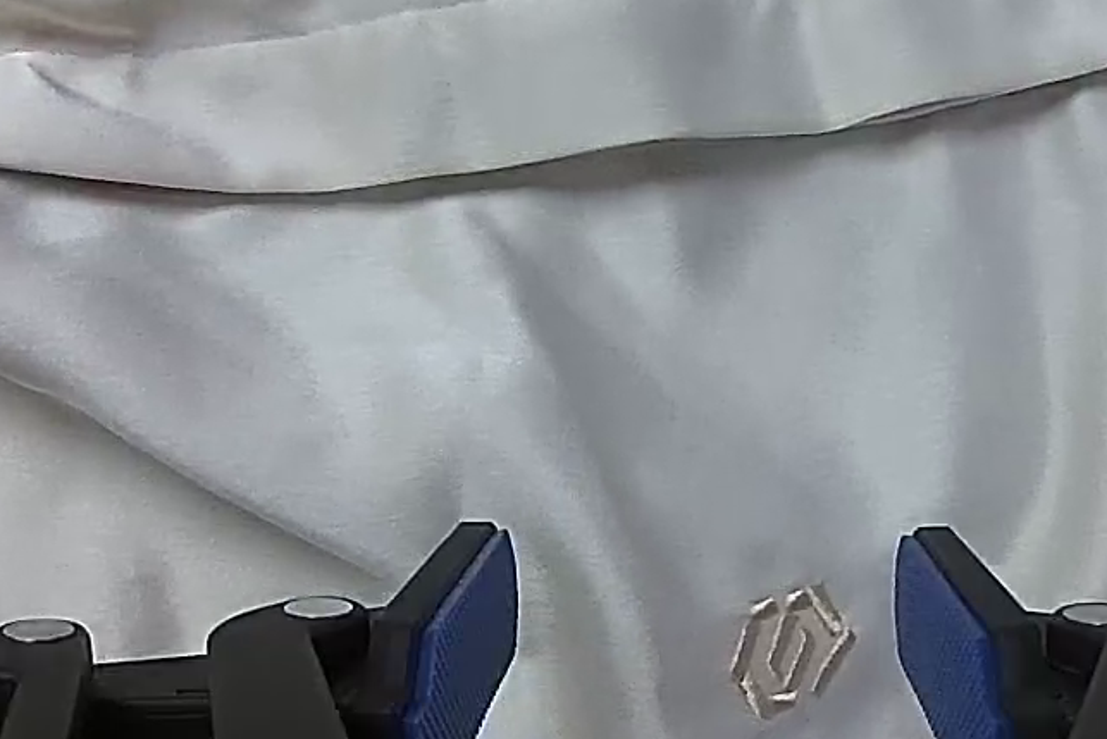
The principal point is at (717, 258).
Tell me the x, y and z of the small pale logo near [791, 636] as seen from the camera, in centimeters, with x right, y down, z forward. [1.4, 6.7, 21.0]
